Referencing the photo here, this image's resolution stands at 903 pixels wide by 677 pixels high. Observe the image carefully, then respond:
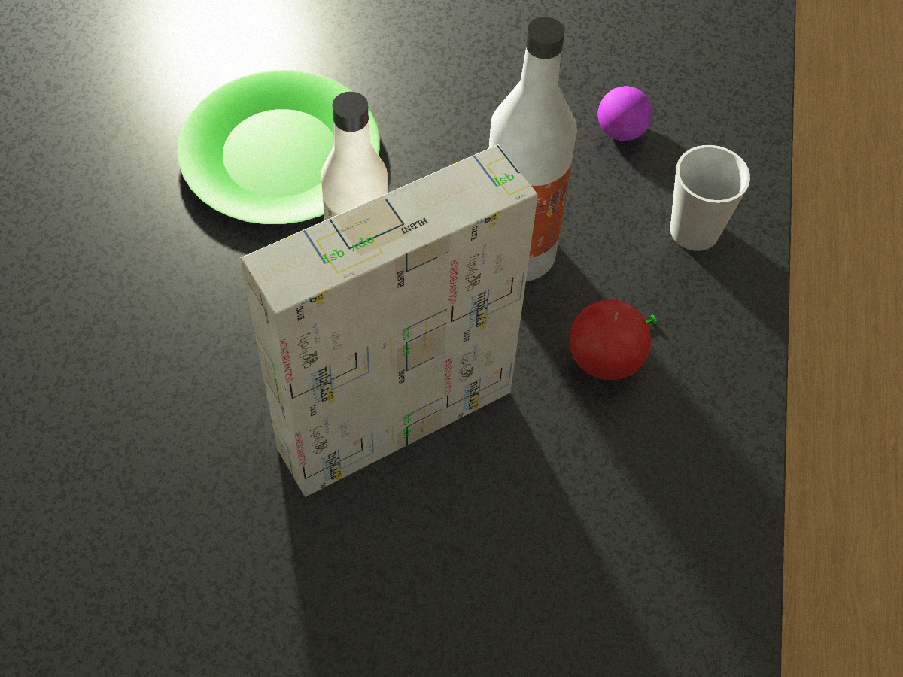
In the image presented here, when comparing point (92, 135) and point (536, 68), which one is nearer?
point (536, 68)

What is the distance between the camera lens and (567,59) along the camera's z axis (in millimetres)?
1413

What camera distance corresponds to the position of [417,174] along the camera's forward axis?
1.320 metres

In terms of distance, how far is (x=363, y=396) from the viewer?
1.032 metres

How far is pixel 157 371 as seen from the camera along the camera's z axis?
1.186 m

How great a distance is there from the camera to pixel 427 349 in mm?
1029

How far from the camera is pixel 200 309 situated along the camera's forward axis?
122.4cm

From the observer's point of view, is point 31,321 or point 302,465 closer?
point 302,465

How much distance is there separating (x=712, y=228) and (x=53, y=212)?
0.659 metres

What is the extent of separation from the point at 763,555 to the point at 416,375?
0.344 metres

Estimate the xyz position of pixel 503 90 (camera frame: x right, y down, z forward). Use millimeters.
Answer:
(56, -271, 1386)

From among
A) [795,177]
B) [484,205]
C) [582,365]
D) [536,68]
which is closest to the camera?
[484,205]

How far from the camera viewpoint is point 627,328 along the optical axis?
3.761ft

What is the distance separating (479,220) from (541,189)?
0.740 feet

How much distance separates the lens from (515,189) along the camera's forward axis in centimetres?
93.4

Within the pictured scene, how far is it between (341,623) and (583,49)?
0.710 meters

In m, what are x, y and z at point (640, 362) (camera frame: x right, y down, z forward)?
(0.172, 0.022, 1.160)
